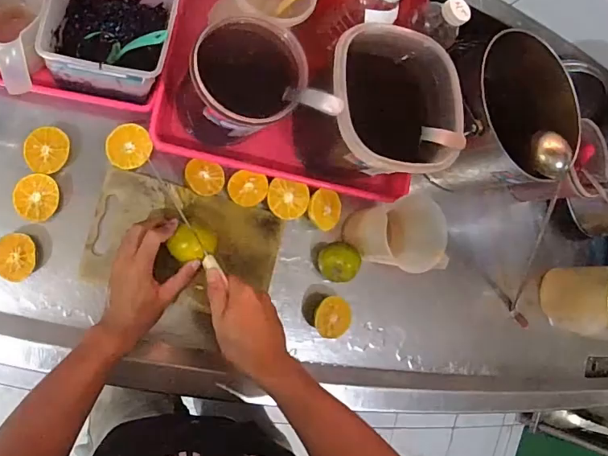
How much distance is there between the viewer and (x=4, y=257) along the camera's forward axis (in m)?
0.51

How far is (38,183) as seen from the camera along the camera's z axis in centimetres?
52.7

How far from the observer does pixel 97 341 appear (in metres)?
0.50

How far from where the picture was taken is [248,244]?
0.64m

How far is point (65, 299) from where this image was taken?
0.56m

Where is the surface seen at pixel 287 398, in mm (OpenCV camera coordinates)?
(-12, 173, 484)

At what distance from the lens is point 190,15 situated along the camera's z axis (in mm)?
574

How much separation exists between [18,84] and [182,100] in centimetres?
21.3

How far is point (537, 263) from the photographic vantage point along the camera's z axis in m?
0.86

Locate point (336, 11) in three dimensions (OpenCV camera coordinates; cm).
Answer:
(5.1, -26.9, 58.3)

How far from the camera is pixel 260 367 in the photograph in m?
0.49

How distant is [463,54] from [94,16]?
510mm

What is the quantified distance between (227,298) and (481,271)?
0.47 meters

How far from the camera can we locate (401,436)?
1.68 metres

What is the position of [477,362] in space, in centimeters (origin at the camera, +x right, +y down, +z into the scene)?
(30.8, 22.4, 79.6)

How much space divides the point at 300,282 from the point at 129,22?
1.357ft

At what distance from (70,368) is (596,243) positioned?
97.6 centimetres
